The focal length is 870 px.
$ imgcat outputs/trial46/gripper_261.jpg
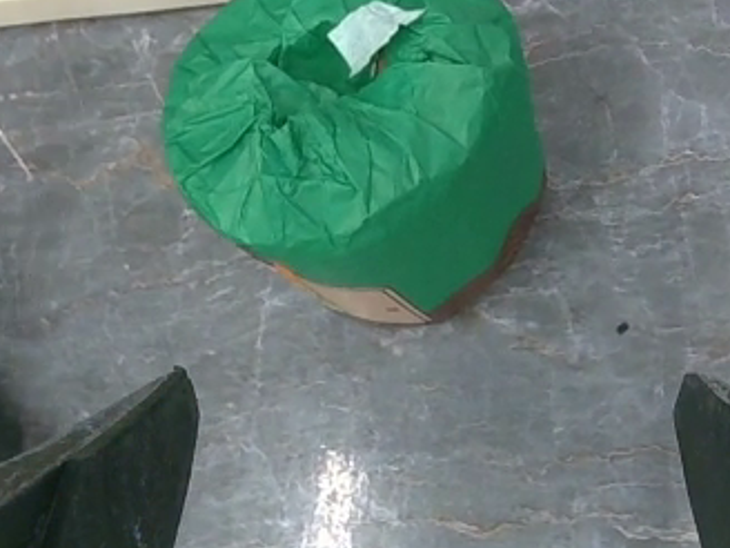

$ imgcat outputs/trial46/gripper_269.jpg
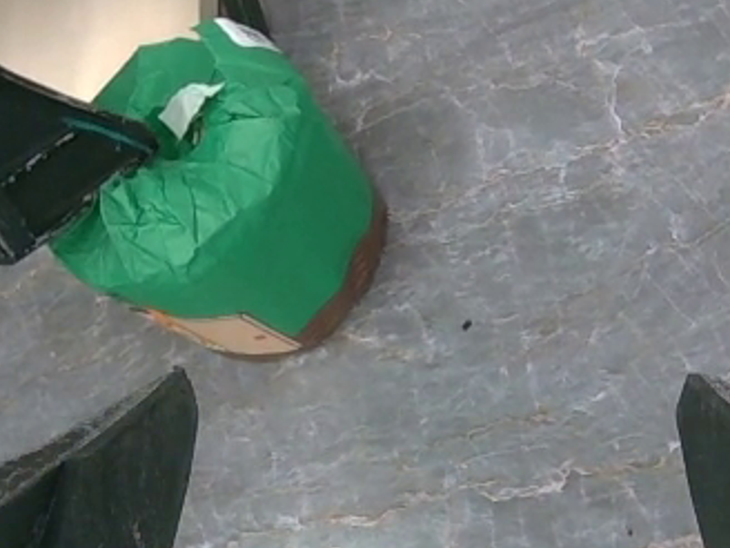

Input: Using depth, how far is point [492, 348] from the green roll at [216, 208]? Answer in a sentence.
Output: The distance is about 14.7 cm.
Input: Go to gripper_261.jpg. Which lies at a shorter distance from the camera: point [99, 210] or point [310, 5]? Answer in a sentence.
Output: Point [310, 5] is nearer.
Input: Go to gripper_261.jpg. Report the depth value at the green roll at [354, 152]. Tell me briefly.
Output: 26.0 cm or so.
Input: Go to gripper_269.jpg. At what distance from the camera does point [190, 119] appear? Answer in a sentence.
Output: It's about 34.8 cm away.
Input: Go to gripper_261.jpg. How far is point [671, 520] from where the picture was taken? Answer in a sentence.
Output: That's 32.5 cm.
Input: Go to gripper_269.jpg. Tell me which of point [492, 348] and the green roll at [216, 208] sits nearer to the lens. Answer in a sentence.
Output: The green roll at [216, 208] sits closer.
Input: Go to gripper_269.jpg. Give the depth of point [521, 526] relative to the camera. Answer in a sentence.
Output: The camera is 37.1 cm from point [521, 526].
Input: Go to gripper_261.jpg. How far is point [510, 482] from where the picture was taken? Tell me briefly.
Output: 34.6 cm.
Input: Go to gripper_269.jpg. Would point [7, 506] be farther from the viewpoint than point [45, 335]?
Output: no
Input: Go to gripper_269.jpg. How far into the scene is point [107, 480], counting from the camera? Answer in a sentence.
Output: The camera is 11.5 cm from point [107, 480].
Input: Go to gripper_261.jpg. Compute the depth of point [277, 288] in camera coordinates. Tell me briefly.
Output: Around 39.6 cm.
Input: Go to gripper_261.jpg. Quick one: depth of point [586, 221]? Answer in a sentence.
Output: I'd say 36.5 cm.
